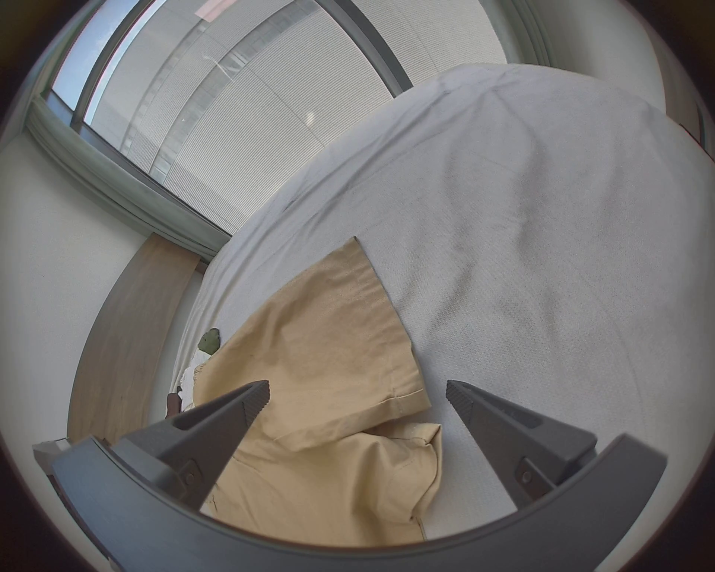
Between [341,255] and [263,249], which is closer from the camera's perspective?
[341,255]

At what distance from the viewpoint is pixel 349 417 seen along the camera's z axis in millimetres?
122

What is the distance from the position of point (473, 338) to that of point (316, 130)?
1.182 meters

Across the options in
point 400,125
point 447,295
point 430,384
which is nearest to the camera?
point 430,384

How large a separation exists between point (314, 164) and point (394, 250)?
70.0 centimetres

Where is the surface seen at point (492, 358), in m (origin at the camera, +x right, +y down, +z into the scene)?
(0.097, 0.051, 0.114)

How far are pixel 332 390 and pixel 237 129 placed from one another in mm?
1268

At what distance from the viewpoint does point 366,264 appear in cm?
23.6

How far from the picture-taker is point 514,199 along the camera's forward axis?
0.154m

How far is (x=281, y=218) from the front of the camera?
0.549 metres

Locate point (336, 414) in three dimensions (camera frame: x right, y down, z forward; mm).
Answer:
(-15, 97, 130)

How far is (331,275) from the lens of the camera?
259 mm

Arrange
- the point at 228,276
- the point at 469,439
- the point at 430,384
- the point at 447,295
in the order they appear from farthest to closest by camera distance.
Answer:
the point at 228,276 > the point at 447,295 > the point at 430,384 > the point at 469,439

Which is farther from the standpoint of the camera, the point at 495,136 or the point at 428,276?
the point at 495,136

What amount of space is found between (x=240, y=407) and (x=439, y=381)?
13.0cm

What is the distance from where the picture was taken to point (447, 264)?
0.172 meters

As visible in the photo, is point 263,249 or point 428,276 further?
point 263,249

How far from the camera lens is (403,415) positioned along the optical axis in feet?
0.374

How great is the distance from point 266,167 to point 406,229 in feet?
3.635

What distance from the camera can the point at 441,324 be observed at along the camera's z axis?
0.150 metres

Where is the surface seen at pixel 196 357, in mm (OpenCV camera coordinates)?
(-409, 181, 390)

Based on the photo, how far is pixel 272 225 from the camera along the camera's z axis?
0.556 metres

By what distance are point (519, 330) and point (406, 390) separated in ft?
0.300
